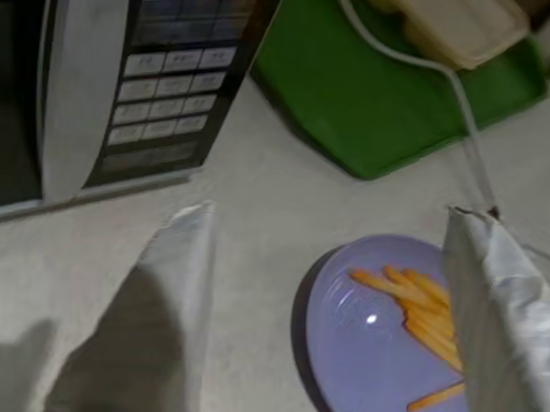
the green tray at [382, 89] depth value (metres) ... 0.62
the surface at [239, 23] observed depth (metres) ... 0.34
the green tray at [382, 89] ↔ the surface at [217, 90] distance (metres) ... 0.28
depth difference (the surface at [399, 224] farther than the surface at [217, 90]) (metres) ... 0.15
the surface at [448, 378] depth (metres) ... 0.46
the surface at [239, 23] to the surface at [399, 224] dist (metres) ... 0.26
